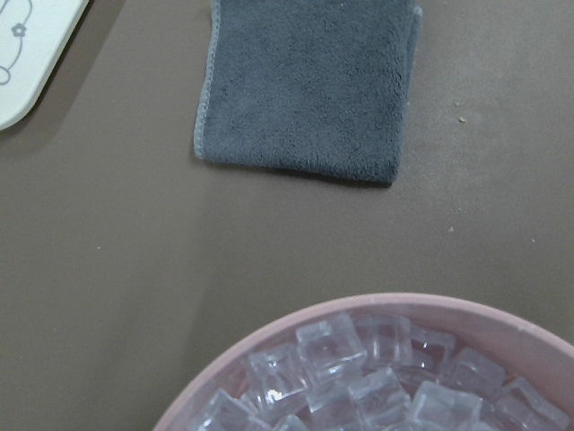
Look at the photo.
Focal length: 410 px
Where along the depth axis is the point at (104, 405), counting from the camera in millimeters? I'd estimate 237 millimeters.
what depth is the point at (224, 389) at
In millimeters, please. Somewhere near 167 millimeters.
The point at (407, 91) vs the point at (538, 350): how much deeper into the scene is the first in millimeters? That's about 78 millimeters.
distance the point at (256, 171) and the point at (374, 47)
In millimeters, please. Around 104 millimeters, point to point.
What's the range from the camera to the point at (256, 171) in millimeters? It's 256 millimeters away.
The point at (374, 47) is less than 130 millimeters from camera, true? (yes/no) no
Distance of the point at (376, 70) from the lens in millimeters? Its depth is about 249 millimeters.
